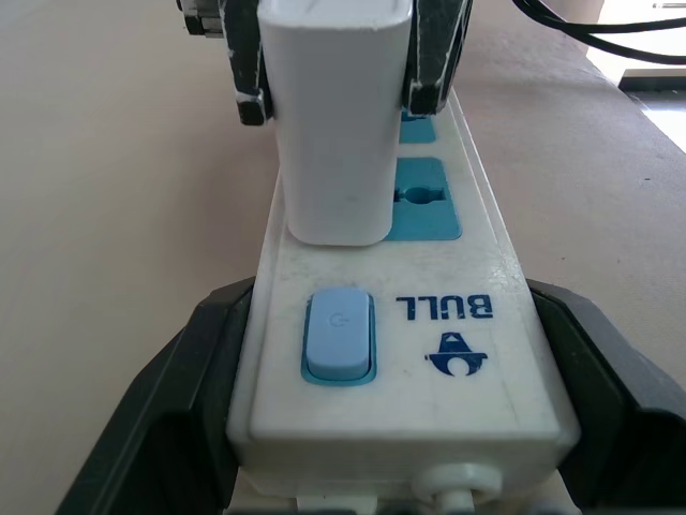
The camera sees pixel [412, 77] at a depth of 6.7 centimeters.
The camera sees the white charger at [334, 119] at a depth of 7.4 centimeters.
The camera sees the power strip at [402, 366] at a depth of 7.4 centimeters.
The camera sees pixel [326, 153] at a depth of 7.9 centimeters.
